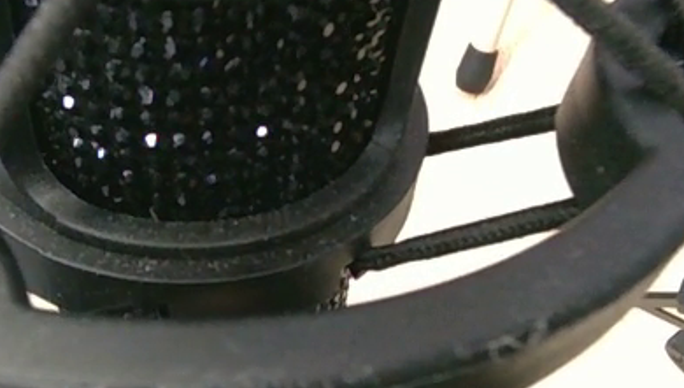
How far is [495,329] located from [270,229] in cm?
3.2

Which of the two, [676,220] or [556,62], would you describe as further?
[556,62]

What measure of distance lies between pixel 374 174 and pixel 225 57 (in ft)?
0.072

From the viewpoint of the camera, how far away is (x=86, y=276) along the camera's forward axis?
0.230 ft

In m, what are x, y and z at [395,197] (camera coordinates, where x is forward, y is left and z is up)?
(0.078, -0.005, 0.000)

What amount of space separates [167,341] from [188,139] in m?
0.027

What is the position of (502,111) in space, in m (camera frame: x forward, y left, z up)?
(0.435, -0.088, 0.046)

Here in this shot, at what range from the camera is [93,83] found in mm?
64

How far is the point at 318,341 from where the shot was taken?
47 mm

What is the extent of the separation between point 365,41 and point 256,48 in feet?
0.036

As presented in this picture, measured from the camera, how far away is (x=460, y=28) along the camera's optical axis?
0.469 metres

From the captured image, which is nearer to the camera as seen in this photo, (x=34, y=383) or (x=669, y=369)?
(x=34, y=383)

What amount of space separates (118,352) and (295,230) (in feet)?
0.105

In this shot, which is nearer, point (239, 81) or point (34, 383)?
point (34, 383)

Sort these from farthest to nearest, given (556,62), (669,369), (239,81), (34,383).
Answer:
(556,62)
(669,369)
(239,81)
(34,383)

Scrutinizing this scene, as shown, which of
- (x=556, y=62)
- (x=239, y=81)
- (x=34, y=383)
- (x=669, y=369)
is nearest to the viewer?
(x=34, y=383)

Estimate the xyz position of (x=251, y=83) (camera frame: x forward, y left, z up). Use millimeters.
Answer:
(66, 8, 10)

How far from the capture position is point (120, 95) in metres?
0.065

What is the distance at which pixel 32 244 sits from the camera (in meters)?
0.069

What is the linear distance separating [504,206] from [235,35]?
359 mm

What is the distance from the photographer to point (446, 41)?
468mm

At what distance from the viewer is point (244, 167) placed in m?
0.072

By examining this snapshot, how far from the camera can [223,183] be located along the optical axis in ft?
0.236
